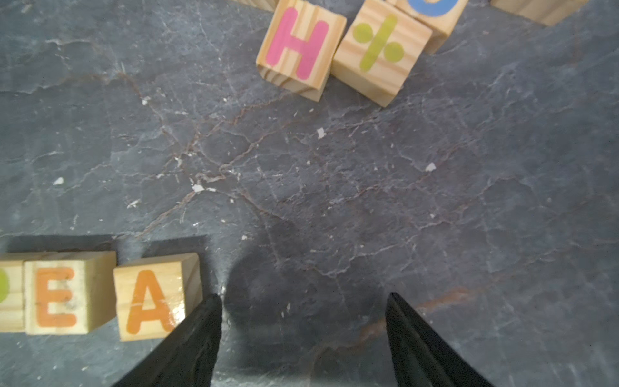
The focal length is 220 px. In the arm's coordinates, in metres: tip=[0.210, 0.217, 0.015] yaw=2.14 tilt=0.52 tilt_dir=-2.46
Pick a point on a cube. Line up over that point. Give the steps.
Cube: at (439, 14)
Spot straight below the gripper: (306, 302)
Offset right in the image ≈ 0.056 m
Offset up in the image ≈ 0.116 m
Image right, in the arm's axes = (cos(yaw), sin(yaw)) = (cos(2.14), sin(2.14)) = (-0.539, 0.842)
Image up, in the arm's axes = (-sin(yaw), cos(yaw)) = (-0.842, -0.539)
Move = offset right · image right + offset up · image up = 0.056 · (-0.539, 0.842) + 0.116 · (-0.842, -0.539) = (-0.128, -0.015) m
Target = tip + move = (0.210, 0.217) + (-0.128, -0.015) = (0.082, 0.202) m
Distance to move = √((-0.128)² + (-0.015)²) = 0.129 m
Lined up already (within 0.02 m)? 0.129 ≥ 0.02, so no
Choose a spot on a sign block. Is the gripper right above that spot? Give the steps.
Sign block: at (385, 39)
Spot straight below the gripper: (306, 302)
Offset right in the image ≈ 0.033 m
Offset up in the image ≈ 0.107 m
Image right, in the arm's axes = (cos(yaw), sin(yaw)) = (cos(2.14), sin(2.14)) = (-0.539, 0.842)
Image up, in the arm's axes = (-sin(yaw), cos(yaw)) = (-0.842, -0.539)
Move = offset right · image right + offset up · image up = 0.033 · (-0.539, 0.842) + 0.107 · (-0.842, -0.539) = (-0.108, -0.030) m
Target = tip + move = (0.210, 0.217) + (-0.108, -0.030) = (0.102, 0.187) m
Distance to move = √((-0.108)² + (-0.030)²) = 0.112 m
Lined up (within 0.02 m)? 0.112 ≥ 0.02, so no
